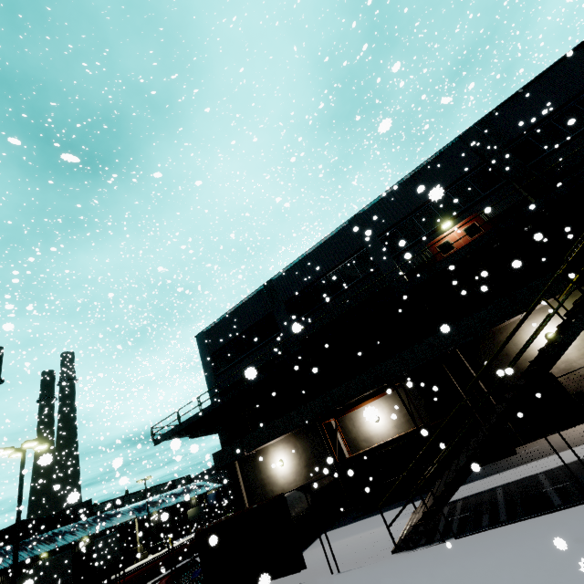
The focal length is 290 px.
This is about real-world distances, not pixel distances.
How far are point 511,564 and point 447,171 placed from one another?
59.6 feet

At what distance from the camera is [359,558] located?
8.45 metres

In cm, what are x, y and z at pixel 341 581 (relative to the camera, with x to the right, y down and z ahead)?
(121, 708, 713)

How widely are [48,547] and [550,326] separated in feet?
189

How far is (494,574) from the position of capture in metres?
4.88

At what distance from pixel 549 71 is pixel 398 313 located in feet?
50.7

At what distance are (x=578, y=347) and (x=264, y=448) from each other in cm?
1767

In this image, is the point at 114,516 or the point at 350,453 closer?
the point at 350,453

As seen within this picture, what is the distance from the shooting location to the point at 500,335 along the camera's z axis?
46.4ft

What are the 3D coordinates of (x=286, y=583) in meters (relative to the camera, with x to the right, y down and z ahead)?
(-0.19, 9.12, 9.13)

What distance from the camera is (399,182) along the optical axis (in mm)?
18781

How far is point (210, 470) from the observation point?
230 feet

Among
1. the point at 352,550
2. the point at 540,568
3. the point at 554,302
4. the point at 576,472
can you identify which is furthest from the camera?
the point at 554,302

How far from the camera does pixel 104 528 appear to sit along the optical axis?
41531 mm

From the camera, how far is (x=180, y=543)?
4078 centimetres

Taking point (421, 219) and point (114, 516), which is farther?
point (114, 516)

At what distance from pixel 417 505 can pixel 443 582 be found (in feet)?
21.8

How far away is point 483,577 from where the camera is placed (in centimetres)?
495

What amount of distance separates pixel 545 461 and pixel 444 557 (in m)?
6.12

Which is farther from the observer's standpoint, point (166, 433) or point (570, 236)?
point (166, 433)

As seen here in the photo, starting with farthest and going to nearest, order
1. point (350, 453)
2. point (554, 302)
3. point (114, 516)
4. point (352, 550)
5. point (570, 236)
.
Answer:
point (114, 516) > point (350, 453) > point (554, 302) > point (570, 236) > point (352, 550)

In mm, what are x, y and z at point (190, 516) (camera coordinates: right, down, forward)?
(-22126, 48915, 63500)

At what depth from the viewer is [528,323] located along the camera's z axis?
13.7m
